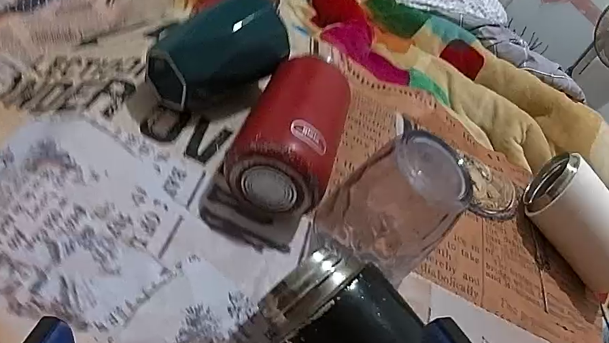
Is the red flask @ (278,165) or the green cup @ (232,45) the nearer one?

The red flask.

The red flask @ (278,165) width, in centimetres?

Around 5.5 cm.

